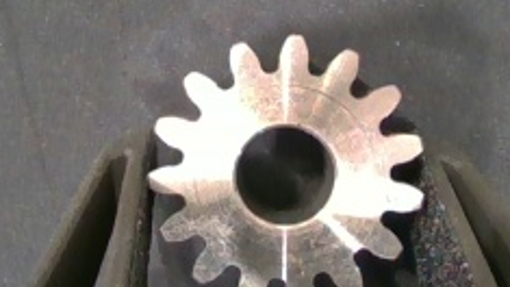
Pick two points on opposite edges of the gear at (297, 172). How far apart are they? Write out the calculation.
Physical size ≈ 3.9 cm
Edges: (153, 172), (389, 172)
Size in pixels = 389 - 153 = 236 px
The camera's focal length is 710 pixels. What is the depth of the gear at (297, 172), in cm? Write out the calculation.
Depth = focal length × physical size / size in pixels = 710 × 3.9 / 236 = 11.7 cm
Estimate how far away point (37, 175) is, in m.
0.14
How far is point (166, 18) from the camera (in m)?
0.13
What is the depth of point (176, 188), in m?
0.12
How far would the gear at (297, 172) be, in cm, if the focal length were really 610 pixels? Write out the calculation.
Depth = focal length × physical size / size in pixels = 610 × 3.9 / 236 = 10.1 cm
